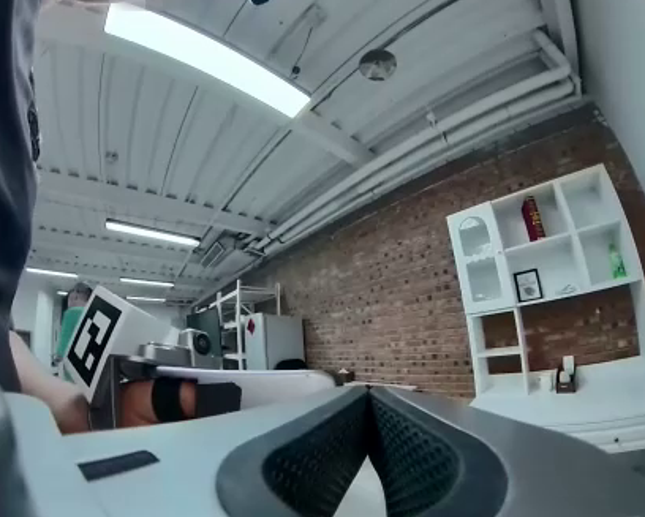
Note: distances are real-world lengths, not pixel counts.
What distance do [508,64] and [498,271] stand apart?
159.4 centimetres

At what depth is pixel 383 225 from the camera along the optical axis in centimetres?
229.2

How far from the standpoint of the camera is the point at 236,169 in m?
2.524

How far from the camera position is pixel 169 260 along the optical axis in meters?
4.727

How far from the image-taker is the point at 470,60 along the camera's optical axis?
1230 millimetres

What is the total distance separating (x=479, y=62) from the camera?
1220 millimetres

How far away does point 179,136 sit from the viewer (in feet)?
6.555

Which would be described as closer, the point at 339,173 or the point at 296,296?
the point at 339,173

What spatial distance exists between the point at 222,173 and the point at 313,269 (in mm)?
1562

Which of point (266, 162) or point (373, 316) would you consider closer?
point (373, 316)

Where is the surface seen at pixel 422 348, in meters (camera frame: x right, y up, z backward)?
(0.801, -0.741, -1.742)

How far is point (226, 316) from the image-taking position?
157.26 inches

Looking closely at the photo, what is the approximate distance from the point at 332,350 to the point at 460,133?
95.95 inches

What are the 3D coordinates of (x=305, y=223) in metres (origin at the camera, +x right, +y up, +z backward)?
(-0.204, 0.418, -2.891)

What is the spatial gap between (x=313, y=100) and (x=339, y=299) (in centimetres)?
194.2

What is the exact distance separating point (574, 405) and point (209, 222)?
387.2 centimetres

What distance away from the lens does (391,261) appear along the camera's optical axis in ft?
7.044

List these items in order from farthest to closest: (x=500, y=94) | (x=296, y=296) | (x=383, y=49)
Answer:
(x=296, y=296), (x=500, y=94), (x=383, y=49)

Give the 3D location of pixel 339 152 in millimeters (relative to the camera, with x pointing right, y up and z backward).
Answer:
(125, 939, -2030)

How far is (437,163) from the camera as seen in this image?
1887mm

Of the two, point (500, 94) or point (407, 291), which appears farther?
point (407, 291)

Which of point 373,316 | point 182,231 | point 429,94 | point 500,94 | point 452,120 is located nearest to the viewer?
point 500,94

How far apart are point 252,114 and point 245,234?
7.472ft
